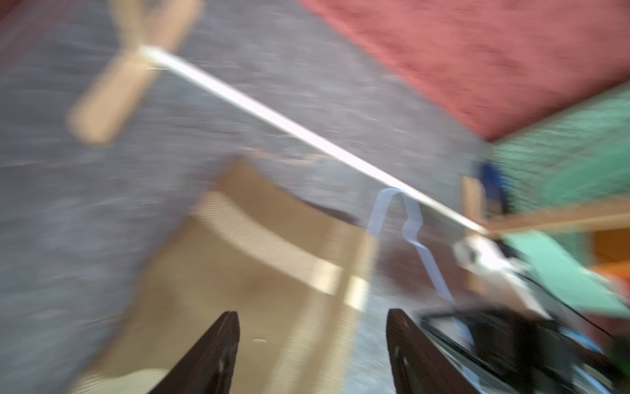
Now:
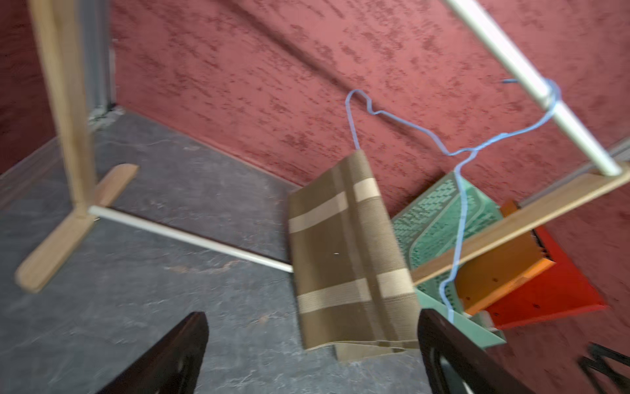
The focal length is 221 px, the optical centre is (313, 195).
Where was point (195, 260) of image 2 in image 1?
[275, 145]
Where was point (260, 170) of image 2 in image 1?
[349, 40]
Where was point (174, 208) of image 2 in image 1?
[247, 72]
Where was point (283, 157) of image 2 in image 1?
[386, 21]
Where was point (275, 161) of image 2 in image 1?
[371, 27]
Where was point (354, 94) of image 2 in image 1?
out of view
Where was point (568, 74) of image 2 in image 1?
out of view
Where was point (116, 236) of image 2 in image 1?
[184, 96]
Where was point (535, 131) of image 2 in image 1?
out of view
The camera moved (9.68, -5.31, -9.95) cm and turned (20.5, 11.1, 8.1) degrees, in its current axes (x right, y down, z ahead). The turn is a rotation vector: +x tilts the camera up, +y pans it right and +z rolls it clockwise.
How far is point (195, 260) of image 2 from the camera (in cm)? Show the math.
Match in image 1: (275, 145)
Lens distortion: small
Corrected for the turn = (275, 145) rotated by (-20.5, -11.1, -8.1) degrees = (228, 234)
Shift in x = 228 - 195 = 33 px
Pixels from centre = 228 - 313 = -85 px
Depth = (focal length * move right - pixels from centre * move ahead) / shift = (221 * 9.68 - (-85) * (-9.95)) / 33 = (2139.28 - 845.75) / 33 = 1293.53 / 33 = 39.2 cm
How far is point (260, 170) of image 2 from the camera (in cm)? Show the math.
Match in image 1: (349, 40)
Lens distortion: small, but non-square pixels can throw off triangulation
Estimated depth: about 61.6 cm
